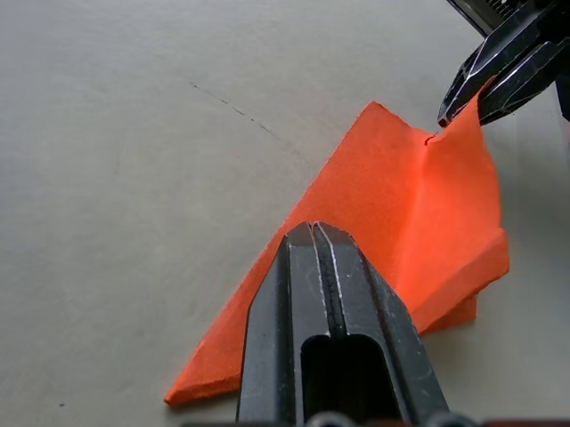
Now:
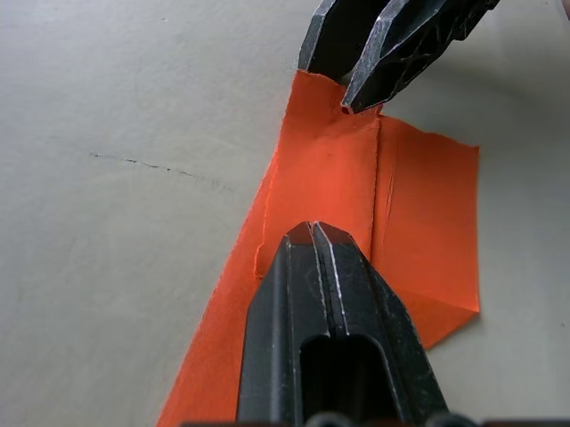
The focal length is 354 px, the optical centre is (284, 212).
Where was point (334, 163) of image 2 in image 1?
[386, 166]
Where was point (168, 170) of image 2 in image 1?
[252, 120]
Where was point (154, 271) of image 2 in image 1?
[229, 194]
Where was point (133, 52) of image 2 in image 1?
[237, 17]
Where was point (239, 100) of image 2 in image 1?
[316, 89]
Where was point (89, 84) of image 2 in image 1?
[197, 27]
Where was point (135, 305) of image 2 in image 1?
[210, 215]
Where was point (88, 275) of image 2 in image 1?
[174, 176]
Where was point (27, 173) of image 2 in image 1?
[135, 77]
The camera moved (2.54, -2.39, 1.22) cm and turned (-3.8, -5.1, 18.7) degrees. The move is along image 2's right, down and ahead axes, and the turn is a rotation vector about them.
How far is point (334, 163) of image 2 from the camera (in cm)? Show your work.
In image 1: (386, 166)
Lens distortion: small
Without the rotation = (386, 166) rotated by (3.8, 5.1, -18.7) degrees = (397, 104)
Disparity in x = 397 − 334 = 63 px
Pixels from centre = 397 − 284 = 113 px
Depth = (focal length × move right − pixels from centre × move ahead) / disparity = (354 × 2.54 − 113 × 1.22) / 63 = (899.16 − 137.86) / 63 = 761.3 / 63 = 12.1 cm
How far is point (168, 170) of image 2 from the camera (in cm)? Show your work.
In image 1: (252, 120)
Lens distortion: small
Without the rotation = (252, 120) rotated by (3.8, 5.1, -18.7) degrees = (251, 106)
Disparity in x = 251 − 168 = 83 px
Pixels from centre = 251 − 284 = -33 px
Depth = (focal length × move right − pixels from centre × move ahead) / disparity = (354 × 2.54 − (-33) × 1.22) / 83 = (899.16 − (-40.26)) / 83 = 939.42 / 83 = 11.3 cm
